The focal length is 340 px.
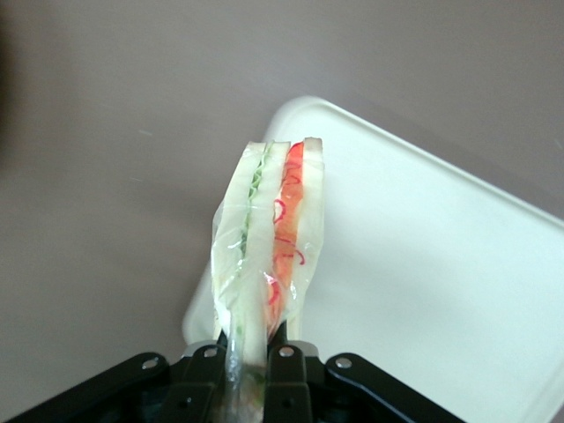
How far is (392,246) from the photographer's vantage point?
1.046 ft

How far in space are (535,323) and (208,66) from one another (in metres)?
0.39

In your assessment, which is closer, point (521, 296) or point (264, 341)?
point (264, 341)

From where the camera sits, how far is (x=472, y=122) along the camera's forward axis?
0.30 m

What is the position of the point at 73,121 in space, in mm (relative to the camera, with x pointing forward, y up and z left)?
(299, 84, 186)

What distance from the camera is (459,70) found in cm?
29.1

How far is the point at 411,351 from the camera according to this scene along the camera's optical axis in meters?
0.34

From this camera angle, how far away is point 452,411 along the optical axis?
35.4 cm

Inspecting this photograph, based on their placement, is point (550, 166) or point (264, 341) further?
point (550, 166)

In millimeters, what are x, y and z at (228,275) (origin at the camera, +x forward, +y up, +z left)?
(137, -24, 22)

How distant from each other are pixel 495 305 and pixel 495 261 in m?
0.04

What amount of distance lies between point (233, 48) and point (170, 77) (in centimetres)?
6.0

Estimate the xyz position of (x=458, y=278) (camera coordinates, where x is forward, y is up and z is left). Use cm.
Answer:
(32.5, -6.0, -16.7)

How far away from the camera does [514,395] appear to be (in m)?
0.35

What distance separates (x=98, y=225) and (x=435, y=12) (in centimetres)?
35.0

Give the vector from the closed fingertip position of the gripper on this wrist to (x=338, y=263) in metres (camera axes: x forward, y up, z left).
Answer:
(0.159, 0.008, -0.063)

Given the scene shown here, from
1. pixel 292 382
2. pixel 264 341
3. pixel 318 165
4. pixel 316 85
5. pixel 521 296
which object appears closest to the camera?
pixel 292 382

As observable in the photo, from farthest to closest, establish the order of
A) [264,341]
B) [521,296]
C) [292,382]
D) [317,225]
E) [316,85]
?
[521,296] > [316,85] > [317,225] > [264,341] > [292,382]

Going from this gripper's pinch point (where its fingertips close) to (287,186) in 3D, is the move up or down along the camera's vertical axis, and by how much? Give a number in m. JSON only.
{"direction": "up", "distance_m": 0.067}

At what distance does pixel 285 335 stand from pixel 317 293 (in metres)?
0.20

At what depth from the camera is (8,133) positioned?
30.1 cm

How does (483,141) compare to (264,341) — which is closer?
(264,341)

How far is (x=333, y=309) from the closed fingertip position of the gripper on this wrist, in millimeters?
182

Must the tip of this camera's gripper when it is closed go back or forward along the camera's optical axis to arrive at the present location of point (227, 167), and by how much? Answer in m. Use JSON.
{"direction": "forward", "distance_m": 0.144}

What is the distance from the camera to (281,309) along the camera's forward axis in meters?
0.14

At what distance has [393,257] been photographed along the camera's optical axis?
32.1cm

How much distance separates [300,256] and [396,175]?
0.625ft
